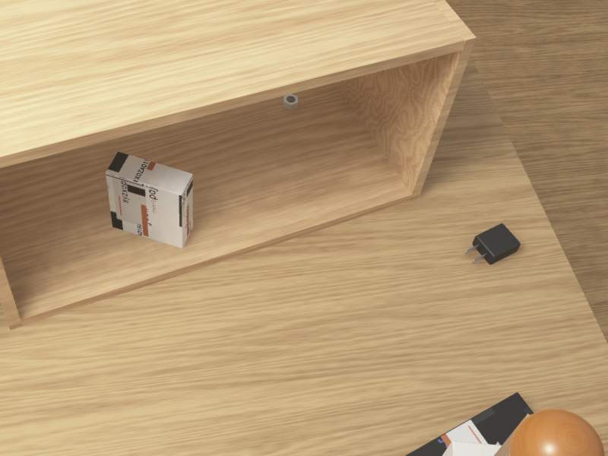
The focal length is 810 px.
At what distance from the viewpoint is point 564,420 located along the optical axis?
0.49m

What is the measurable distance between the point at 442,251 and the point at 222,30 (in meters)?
0.33

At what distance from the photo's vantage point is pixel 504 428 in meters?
0.71

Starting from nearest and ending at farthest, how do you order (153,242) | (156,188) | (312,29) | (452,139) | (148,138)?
(312,29)
(156,188)
(153,242)
(148,138)
(452,139)

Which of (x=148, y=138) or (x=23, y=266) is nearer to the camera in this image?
(x=23, y=266)

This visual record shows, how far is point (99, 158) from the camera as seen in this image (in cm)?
85.5

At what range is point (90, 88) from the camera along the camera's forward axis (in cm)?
61.8

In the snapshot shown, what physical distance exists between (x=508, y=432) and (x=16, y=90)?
0.50m

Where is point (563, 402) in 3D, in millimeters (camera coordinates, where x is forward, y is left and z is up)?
(758, -243, -163)

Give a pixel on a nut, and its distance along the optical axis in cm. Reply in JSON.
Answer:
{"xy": [289, 104], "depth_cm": 92.3}

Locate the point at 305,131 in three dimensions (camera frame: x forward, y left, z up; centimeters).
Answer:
(91.2, -0.1, 10.9)

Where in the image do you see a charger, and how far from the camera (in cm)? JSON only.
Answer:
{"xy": [495, 244], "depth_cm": 83.9}

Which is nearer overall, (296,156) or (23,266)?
(23,266)

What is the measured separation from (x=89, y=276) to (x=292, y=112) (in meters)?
0.30

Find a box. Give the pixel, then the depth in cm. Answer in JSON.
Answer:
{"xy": [150, 199], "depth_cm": 75.0}

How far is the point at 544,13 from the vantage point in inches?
101.88

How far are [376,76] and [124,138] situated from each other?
28.0cm

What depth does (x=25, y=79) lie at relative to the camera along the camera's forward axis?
616 millimetres

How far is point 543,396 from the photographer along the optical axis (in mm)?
759

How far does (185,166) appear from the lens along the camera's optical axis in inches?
33.92
